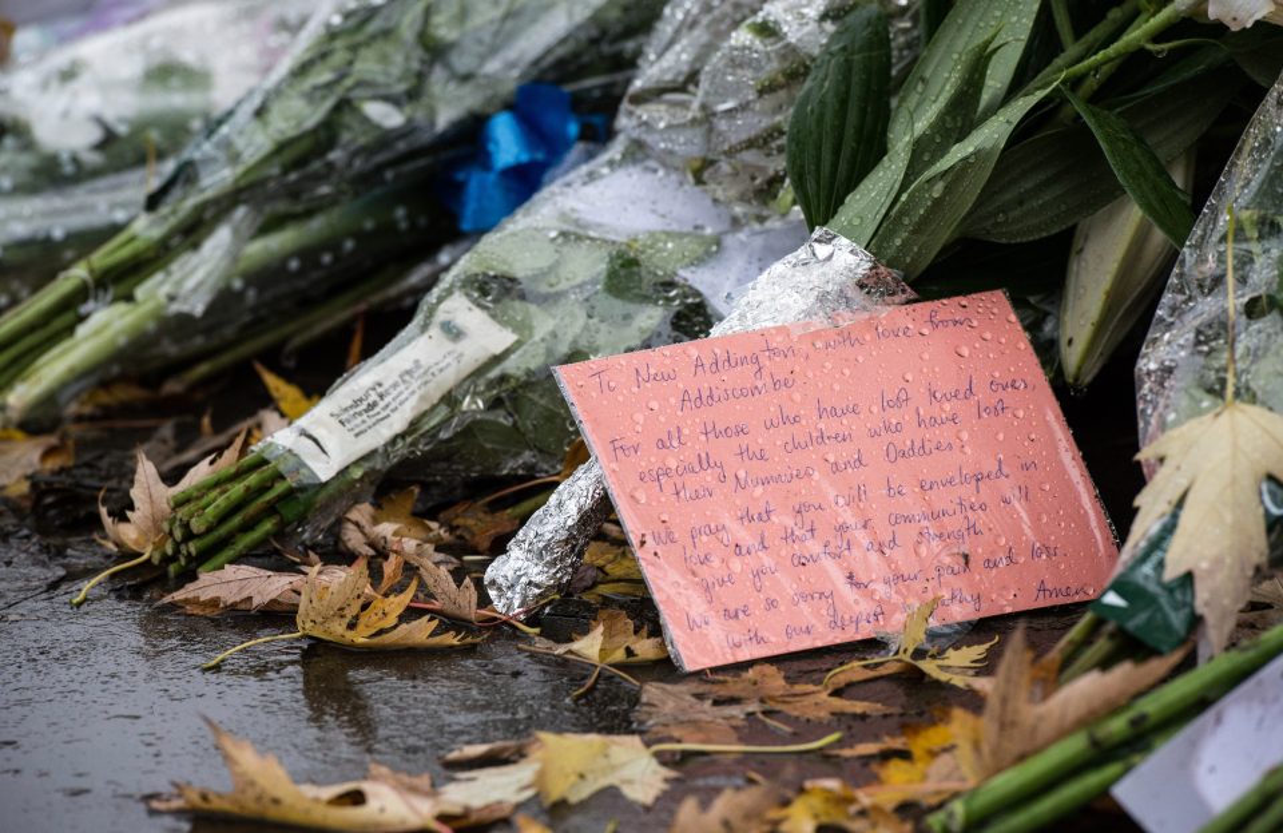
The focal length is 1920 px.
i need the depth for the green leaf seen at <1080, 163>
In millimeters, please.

It's 611 millimeters away.

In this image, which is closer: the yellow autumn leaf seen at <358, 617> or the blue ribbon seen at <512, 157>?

The yellow autumn leaf is the nearer one.

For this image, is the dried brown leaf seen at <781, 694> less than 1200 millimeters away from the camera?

Yes

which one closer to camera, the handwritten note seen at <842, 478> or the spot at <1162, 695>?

The spot at <1162, 695> is closer.

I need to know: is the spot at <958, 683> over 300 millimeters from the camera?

Yes

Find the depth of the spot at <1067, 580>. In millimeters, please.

Estimated at 572 millimeters.

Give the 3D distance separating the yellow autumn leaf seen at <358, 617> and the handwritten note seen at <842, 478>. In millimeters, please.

They're about 155 millimeters apart.

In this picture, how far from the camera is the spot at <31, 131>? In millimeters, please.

Depth: 929 millimeters.

